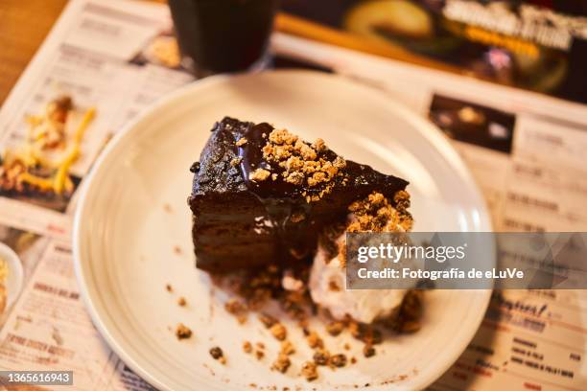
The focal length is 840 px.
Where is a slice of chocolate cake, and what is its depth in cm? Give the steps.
Location: (272, 195)
Edge pixels: (192, 211), (407, 182)
Size in the image = sqrt((407 - 192)**2 + (211 - 182)**2) = 217 px
Physical size ~ 11.3 cm
Depth = focal length * physical size / size in the image = 840 * 11.3 / 217 = 43.7 cm
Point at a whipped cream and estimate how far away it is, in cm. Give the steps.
Location: (348, 298)
Edge pixels: (311, 270), (390, 314)
Size in the image = sqrt((390 - 311)**2 + (314 - 270)**2) = 90 px
Physical size ~ 4.9 cm
Depth = focal length * physical size / size in the image = 840 * 4.9 / 90 = 45.7 cm
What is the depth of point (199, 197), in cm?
43.2
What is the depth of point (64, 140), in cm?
52.9
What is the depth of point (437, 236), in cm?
49.1
